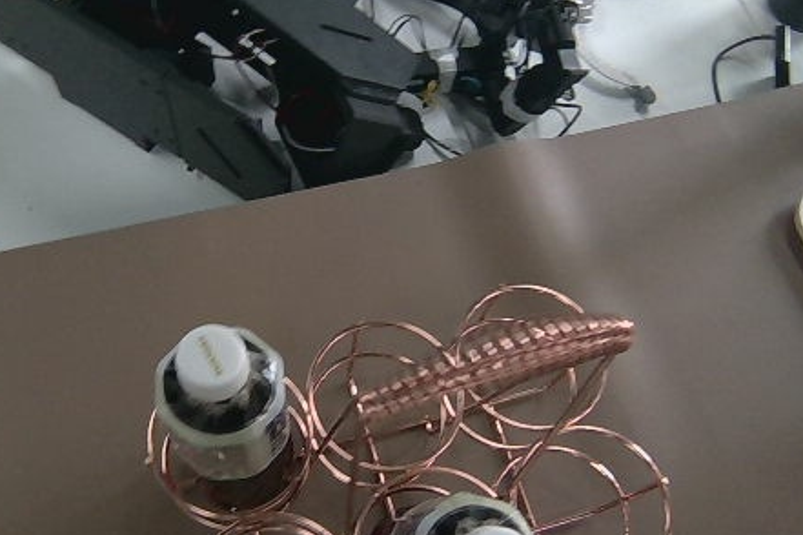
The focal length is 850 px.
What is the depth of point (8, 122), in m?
0.74
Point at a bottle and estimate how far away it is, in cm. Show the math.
Location: (221, 412)
Edge pixels: (163, 424), (286, 410)
Span in the image = sqrt((286 - 163)^2 + (424 - 410)^2) = 124 px
Actual span: about 5.5 cm
Distance from the camera = focal length * actual span / span in the image = 850 * 5.5 / 124 = 37.7 cm
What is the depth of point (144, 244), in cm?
60.6
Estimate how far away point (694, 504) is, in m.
0.57
